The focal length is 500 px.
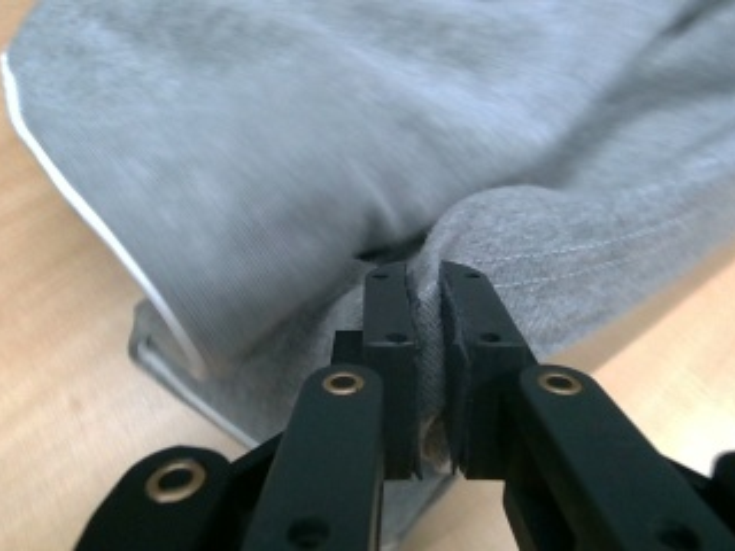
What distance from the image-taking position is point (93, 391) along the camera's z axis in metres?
0.141

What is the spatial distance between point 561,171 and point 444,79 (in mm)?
52

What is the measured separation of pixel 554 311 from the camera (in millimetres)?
125

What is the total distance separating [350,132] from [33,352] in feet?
0.378

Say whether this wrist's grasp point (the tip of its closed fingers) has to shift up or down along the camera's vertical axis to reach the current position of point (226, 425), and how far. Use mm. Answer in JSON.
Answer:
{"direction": "down", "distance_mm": 27}

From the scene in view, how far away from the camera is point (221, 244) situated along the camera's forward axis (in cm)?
11.6

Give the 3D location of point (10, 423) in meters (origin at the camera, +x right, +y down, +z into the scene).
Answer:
(-0.099, 0.041, 0.137)

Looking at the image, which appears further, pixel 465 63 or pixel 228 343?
pixel 465 63

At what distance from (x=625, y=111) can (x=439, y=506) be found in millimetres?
146

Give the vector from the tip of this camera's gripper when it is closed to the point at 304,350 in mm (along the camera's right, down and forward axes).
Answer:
(-26, 10, 6)

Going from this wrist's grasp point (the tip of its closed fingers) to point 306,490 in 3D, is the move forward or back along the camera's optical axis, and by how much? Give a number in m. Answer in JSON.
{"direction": "back", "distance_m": 0.061}

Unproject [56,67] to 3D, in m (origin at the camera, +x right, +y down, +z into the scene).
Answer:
(-0.101, -0.068, 0.162)

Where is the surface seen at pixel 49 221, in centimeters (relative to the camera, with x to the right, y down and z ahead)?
(-10.6, -1.8, 16.6)

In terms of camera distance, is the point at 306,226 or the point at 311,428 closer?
the point at 311,428

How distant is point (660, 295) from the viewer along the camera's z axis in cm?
14.7

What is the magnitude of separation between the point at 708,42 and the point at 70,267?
0.241 m

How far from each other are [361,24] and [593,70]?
8.8 centimetres

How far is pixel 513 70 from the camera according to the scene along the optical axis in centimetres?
17.9

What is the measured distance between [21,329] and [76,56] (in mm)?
90

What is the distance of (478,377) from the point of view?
77mm

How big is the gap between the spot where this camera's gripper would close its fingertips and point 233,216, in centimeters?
4.9

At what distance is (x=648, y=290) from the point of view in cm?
14.4

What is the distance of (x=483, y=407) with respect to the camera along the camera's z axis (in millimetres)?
77

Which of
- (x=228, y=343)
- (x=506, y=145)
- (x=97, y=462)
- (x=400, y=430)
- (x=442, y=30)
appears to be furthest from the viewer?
(x=442, y=30)

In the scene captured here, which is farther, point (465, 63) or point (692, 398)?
point (465, 63)

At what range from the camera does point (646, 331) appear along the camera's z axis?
0.144 m

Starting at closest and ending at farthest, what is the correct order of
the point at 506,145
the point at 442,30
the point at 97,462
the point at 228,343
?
1. the point at 228,343
2. the point at 97,462
3. the point at 506,145
4. the point at 442,30
